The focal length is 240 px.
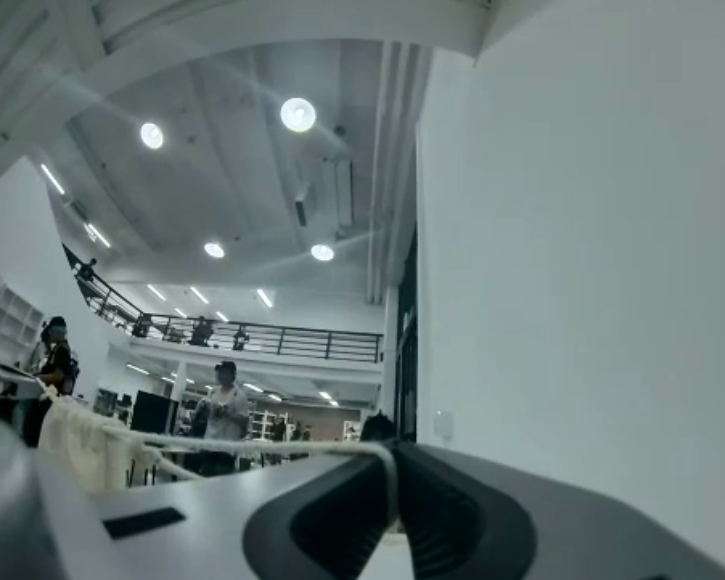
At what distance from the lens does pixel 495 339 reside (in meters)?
0.539

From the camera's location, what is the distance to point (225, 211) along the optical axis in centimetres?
621.3

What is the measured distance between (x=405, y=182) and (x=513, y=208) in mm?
3766

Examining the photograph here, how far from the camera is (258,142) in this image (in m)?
4.736

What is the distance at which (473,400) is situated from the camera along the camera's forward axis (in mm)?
600

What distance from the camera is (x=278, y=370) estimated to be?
6097 millimetres

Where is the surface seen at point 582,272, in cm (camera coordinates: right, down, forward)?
(34.0, -3.8, 28.7)

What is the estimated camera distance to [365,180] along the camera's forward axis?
5.133 meters

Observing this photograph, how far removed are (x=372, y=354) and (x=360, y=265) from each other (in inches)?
100.75

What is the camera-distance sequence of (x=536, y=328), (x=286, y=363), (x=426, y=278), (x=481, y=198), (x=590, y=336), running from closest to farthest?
(x=590, y=336) < (x=536, y=328) < (x=481, y=198) < (x=426, y=278) < (x=286, y=363)

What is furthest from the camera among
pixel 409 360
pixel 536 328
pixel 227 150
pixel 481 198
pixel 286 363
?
pixel 286 363

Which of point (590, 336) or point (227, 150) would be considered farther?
point (227, 150)

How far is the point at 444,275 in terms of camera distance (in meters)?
1.109

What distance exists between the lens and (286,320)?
24.309ft

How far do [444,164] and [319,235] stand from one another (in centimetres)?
527.1

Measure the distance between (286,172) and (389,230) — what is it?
2.668 metres

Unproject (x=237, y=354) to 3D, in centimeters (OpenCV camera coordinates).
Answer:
(-345.4, 166.9, 619.0)

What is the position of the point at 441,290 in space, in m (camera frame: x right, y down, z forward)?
(0.378, -0.004, 1.122)

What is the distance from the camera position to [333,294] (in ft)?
25.547

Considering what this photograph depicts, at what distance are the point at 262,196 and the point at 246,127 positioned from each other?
5.592 feet

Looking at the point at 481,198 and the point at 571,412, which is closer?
the point at 571,412

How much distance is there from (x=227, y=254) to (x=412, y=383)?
22.841 feet
